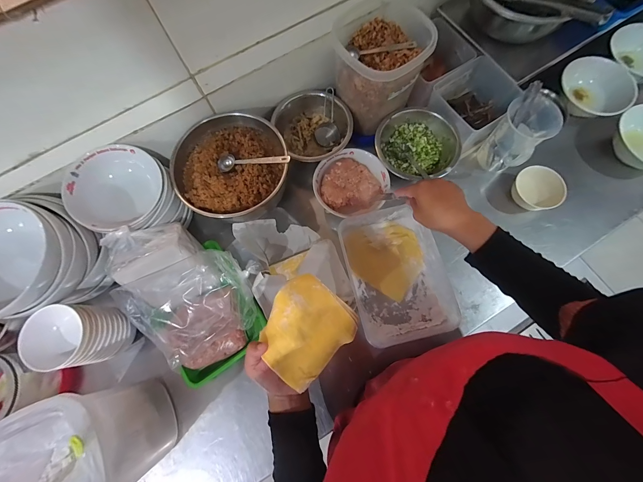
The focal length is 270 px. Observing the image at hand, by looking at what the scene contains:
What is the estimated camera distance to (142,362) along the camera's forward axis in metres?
0.534

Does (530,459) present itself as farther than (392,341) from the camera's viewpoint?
No

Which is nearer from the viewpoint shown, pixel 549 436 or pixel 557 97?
pixel 549 436

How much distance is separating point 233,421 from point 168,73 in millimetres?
628

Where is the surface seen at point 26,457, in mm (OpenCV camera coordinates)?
(-365, 268, 337)

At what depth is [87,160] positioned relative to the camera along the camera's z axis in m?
0.465

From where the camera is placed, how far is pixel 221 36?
48.7 cm

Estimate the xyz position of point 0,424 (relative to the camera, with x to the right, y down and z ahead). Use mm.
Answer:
(-381, 218, 324)

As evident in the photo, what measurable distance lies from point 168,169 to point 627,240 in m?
1.955

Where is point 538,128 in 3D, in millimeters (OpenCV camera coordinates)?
(446, -232, 564)

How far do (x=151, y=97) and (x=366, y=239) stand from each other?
0.476m

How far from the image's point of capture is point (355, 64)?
0.469m

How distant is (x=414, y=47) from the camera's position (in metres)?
0.512

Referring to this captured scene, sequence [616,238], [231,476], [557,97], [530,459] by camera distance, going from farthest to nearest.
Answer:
[616,238] > [557,97] > [231,476] > [530,459]

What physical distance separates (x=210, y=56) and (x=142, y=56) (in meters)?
0.110

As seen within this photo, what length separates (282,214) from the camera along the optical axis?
586 millimetres

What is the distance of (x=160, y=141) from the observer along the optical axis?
1.781 ft

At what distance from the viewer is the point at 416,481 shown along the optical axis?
0.548ft

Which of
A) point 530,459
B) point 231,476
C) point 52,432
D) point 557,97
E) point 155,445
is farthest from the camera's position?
point 557,97

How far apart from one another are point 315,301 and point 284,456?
0.689 ft

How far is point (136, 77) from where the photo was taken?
0.460 metres

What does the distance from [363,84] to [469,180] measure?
12.03 inches

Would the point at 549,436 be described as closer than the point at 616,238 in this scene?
Yes
